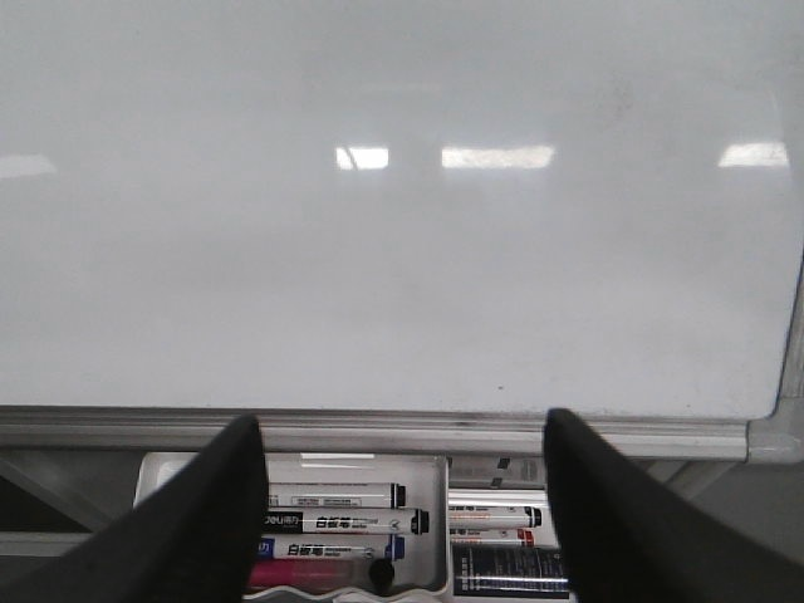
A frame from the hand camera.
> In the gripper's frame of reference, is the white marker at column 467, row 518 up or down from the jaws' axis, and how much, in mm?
down by 260
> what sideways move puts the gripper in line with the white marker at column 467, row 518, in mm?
right by 50
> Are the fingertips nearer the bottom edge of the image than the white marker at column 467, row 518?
no
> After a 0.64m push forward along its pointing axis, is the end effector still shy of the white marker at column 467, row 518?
no
